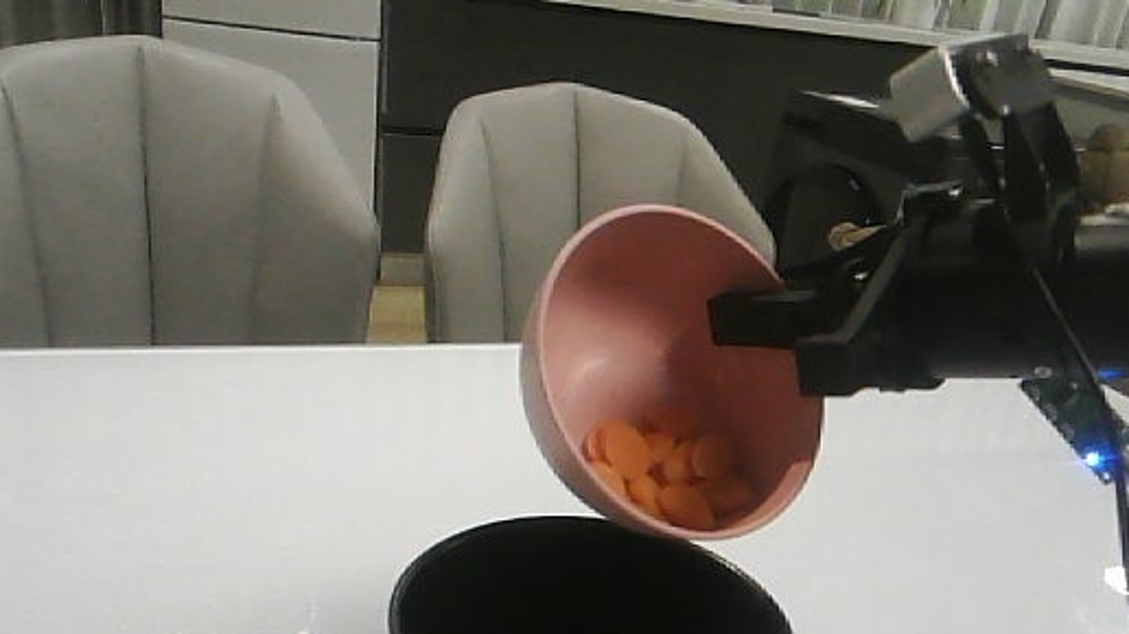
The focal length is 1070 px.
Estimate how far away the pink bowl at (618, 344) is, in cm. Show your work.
Physical size ≈ 13.2 cm
Opposite edges: (607, 215), (719, 537)
Size in pixels = √((719 - 607)² + (537 - 215)²) = 341 px
Depth = focal length × physical size / size in pixels = 1070 × 13.2 / 341 = 41.4 cm
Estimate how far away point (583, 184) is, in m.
1.425
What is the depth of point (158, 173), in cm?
125.5
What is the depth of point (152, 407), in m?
0.766
